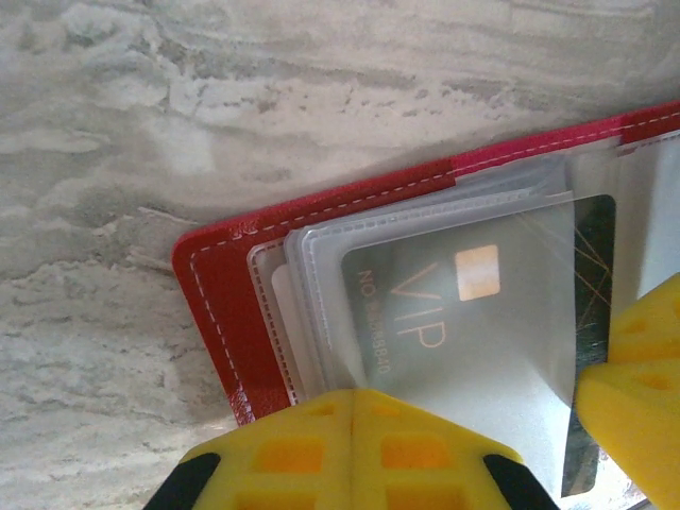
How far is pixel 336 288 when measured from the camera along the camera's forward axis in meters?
0.082

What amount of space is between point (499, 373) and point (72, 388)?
9.0 centimetres

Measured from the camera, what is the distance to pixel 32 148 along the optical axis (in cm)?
6.3

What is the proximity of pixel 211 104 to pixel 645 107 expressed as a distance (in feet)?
0.332

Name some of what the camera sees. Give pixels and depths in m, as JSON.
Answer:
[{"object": "red cover", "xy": [228, 308], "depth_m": 0.082}, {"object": "grey credit card", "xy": [446, 308], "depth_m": 0.088}]

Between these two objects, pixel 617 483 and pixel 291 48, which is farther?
pixel 617 483

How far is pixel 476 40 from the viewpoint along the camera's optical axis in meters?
0.080

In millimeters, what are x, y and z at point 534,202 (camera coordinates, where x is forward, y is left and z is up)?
(85, -39, 11)

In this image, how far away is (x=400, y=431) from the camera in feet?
0.230

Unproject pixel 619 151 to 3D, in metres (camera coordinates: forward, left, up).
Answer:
(0.099, -0.066, 0.025)

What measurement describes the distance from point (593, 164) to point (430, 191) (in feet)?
0.142

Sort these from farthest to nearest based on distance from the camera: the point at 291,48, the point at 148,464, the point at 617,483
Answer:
the point at 617,483 > the point at 148,464 > the point at 291,48

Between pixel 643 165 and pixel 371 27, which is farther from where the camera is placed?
pixel 643 165

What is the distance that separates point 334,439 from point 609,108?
0.096 m

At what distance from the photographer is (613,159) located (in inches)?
3.91

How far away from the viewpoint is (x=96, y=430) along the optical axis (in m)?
0.086

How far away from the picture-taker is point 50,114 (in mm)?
62

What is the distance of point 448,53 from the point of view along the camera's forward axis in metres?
0.079
